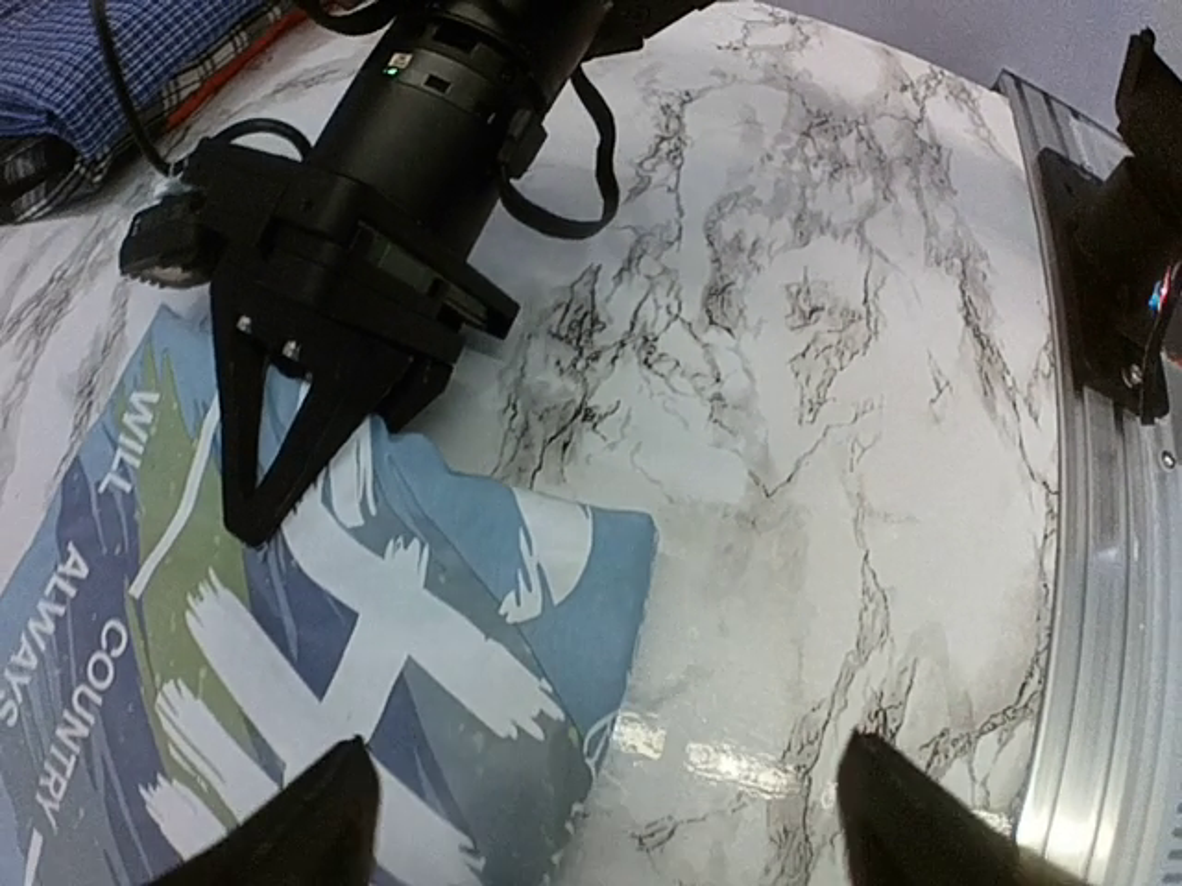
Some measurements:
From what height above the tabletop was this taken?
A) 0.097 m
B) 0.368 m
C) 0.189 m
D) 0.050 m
C
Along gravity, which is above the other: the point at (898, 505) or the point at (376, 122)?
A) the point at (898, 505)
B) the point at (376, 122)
B
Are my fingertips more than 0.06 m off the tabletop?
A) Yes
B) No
A
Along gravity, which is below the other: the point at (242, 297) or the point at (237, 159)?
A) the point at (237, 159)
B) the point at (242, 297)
B
